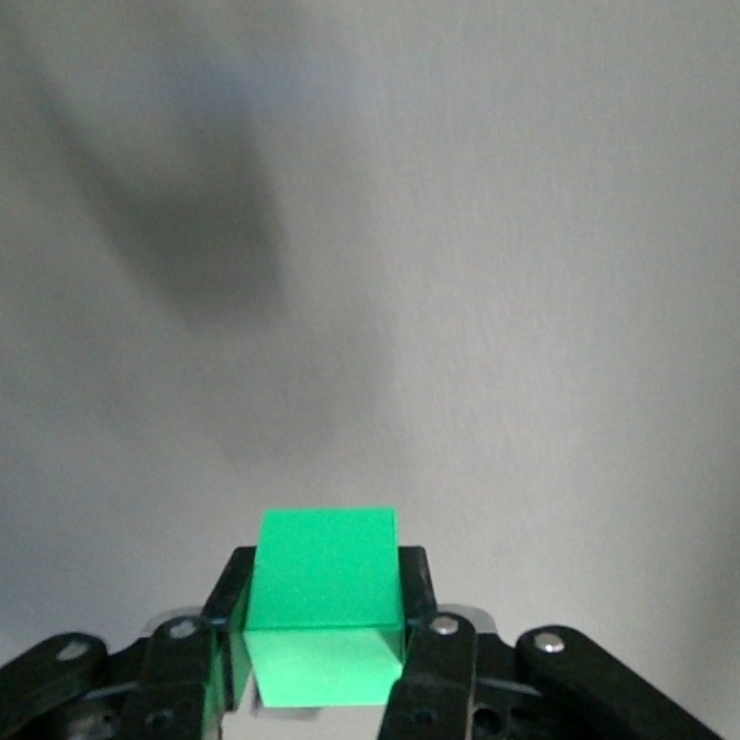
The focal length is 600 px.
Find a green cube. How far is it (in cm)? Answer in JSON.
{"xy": [324, 636], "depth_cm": 12.6}
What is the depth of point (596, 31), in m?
0.17
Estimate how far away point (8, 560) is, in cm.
27.6
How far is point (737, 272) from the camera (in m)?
0.22
